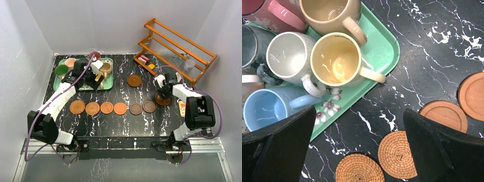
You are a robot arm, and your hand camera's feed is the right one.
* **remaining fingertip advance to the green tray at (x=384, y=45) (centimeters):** 18.4
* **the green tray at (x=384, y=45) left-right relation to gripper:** right
